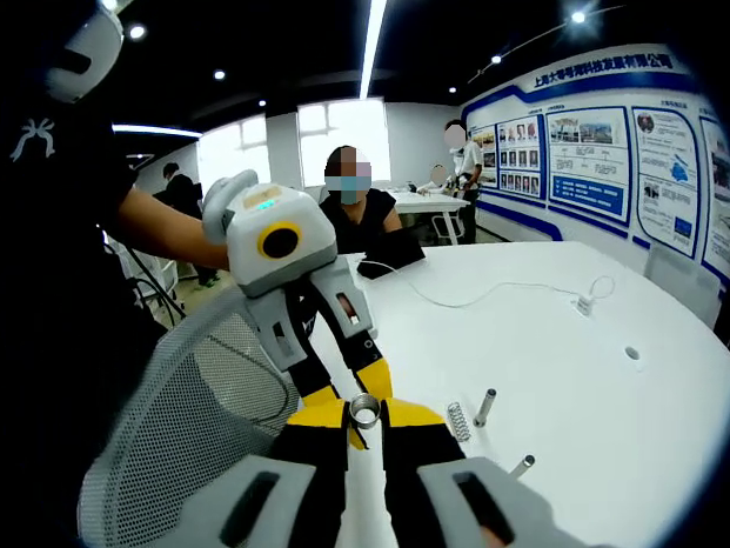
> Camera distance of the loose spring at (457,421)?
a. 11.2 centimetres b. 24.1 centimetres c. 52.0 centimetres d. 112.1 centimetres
b
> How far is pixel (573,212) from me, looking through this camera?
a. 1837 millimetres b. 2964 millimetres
a
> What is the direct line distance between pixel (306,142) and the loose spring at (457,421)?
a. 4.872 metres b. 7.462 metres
a
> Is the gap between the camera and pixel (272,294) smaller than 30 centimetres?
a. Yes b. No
a
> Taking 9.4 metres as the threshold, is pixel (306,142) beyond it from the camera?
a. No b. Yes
a
